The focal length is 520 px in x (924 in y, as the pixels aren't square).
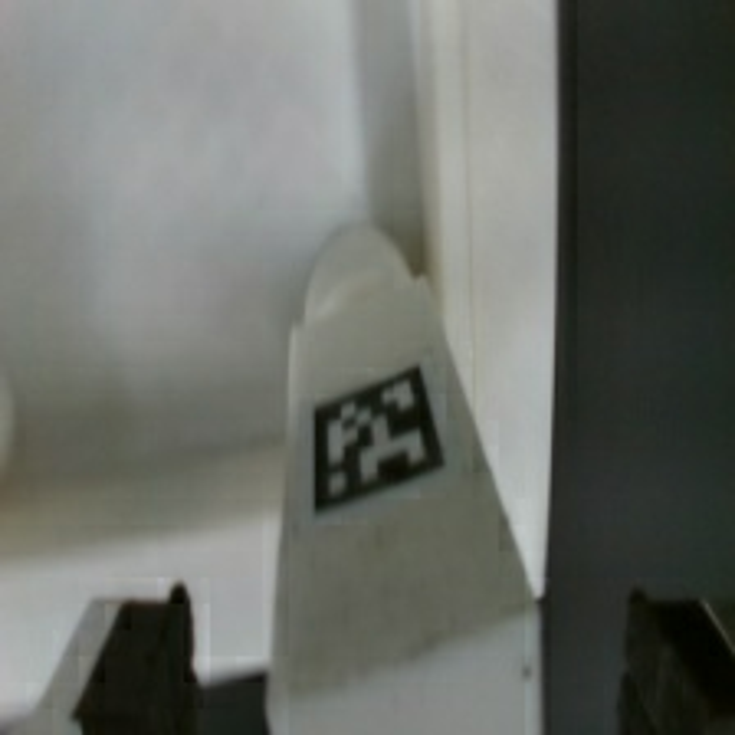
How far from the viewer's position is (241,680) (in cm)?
18.0

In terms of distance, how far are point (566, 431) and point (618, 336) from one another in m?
0.023

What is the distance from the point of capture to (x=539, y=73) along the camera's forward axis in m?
0.116

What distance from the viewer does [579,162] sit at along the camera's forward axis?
5.96 inches

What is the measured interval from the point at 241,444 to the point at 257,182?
0.045 meters

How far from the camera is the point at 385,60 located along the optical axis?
0.139 metres

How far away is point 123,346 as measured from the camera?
5.81 inches

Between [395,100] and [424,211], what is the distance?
19 mm

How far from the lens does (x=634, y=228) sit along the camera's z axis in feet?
0.517

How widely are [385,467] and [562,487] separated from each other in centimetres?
11.1

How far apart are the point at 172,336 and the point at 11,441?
50 mm

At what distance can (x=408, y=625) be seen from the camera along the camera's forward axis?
68 millimetres

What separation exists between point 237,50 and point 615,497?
0.144m

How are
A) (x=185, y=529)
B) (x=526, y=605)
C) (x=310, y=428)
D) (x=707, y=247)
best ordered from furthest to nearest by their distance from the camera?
(x=707, y=247), (x=185, y=529), (x=310, y=428), (x=526, y=605)

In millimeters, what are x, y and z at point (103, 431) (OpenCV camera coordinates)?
(-79, 11, 152)

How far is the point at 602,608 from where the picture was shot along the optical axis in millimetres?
187

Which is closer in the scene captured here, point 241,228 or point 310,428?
point 310,428

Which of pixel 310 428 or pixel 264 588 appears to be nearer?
pixel 310 428

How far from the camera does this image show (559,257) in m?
0.157

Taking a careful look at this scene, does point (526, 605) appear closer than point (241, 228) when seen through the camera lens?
Yes

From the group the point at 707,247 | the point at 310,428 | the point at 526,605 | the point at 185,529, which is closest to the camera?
the point at 526,605

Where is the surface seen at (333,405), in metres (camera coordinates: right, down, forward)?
(-0.007, 0.005, 0.096)

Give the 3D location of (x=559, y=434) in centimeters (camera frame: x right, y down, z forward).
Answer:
(6.1, 1.4, 17.0)
